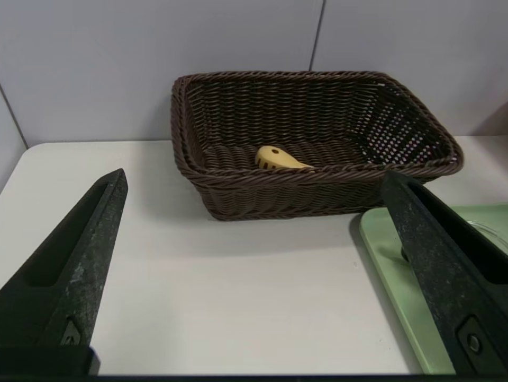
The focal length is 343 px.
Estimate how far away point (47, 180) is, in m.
0.446
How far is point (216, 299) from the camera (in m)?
0.332
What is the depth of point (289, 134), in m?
0.493
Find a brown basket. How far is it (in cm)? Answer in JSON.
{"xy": [310, 121], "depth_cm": 48.6}
